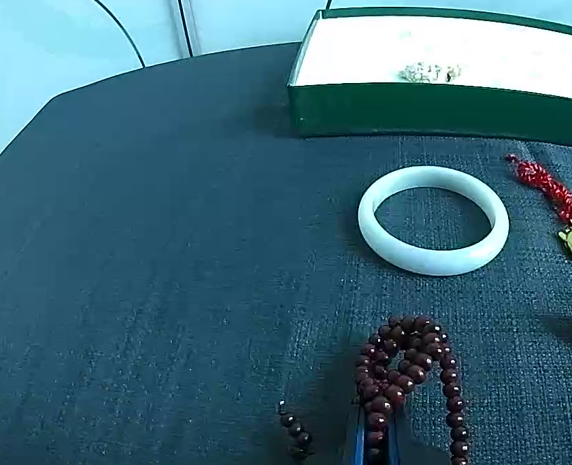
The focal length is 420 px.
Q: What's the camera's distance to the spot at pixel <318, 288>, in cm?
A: Roughly 16.7 cm.
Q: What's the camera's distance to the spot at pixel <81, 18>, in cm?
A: Roughly 44.4 cm.
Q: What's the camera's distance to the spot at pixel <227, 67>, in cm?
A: Roughly 38.7 cm.
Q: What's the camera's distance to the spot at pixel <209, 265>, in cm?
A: Roughly 18.9 cm.
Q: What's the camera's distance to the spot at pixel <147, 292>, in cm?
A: Roughly 18.4 cm.
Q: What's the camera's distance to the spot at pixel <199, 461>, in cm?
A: Roughly 12.3 cm.
